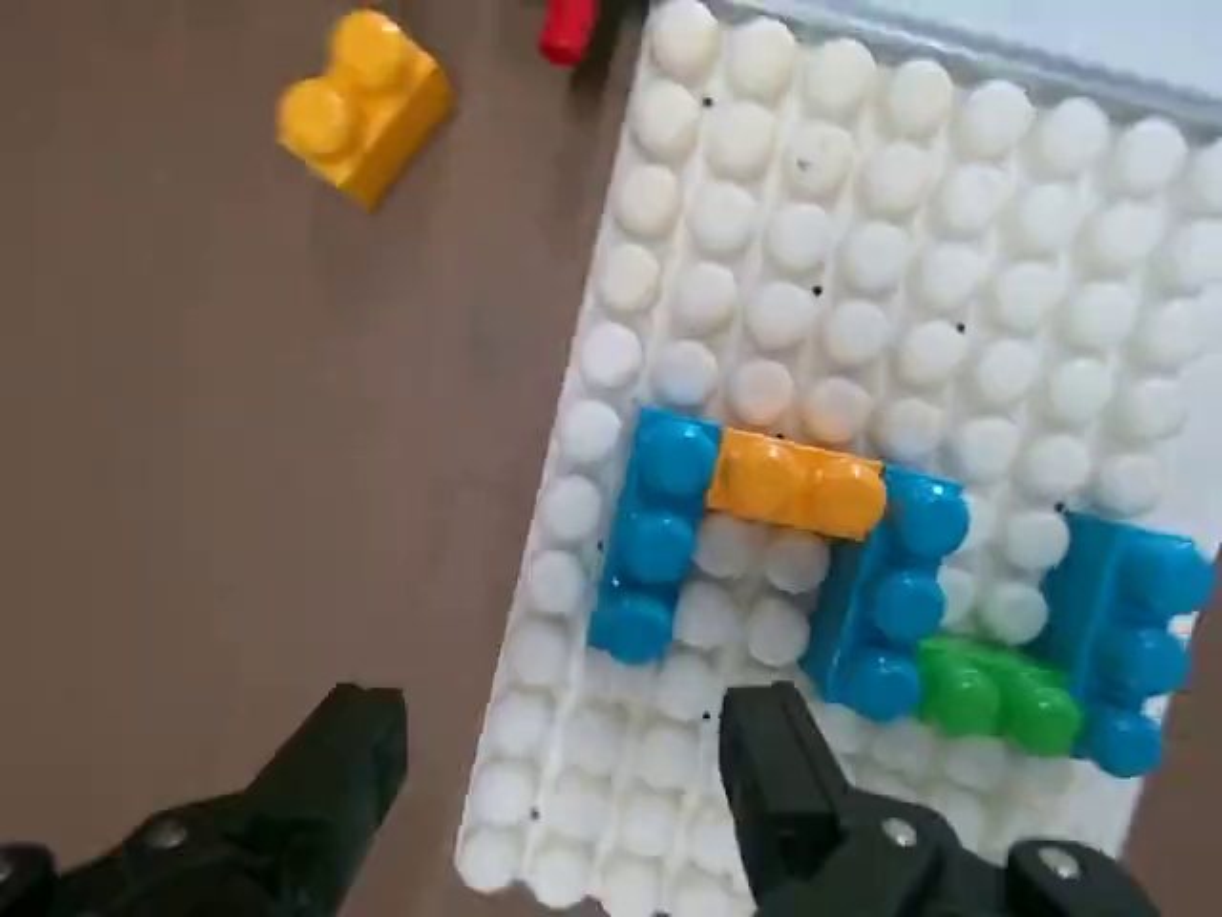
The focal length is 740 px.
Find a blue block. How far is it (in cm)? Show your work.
Pixel: (673, 463)
Edge pixels: (622, 662), (683, 417)
Size in the image = sqrt((683 - 622)^2 + (662 - 417)^2) = 252 px
Real size ≈ 9.0 cm
Depth = focal length * real size / size in the image = 740 * 9.0 / 252 = 26.4 cm
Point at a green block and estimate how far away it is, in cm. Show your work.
Pixel: (986, 688)
Edge pixels: (923, 678), (1081, 715)
Size in the image = sqrt((1081 - 923)^2 + (715 - 678)^2) = 162 px
Real size ≈ 5.7 cm
Depth = focal length * real size / size in the image = 740 * 5.7 / 162 = 26.0 cm
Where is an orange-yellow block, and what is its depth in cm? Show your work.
Pixel: (358, 119)
Edge pixels: (312, 169), (413, 42)
Size in the image = sqrt((413 - 312)^2 + (169 - 42)^2) = 162 px
Real size ≈ 6.1 cm
Depth = focal length * real size / size in the image = 740 * 6.1 / 162 = 27.9 cm
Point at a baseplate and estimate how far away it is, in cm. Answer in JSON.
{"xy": [875, 249], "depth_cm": 29.0}
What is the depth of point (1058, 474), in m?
0.299
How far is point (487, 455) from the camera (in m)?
0.335
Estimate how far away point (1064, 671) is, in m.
0.288
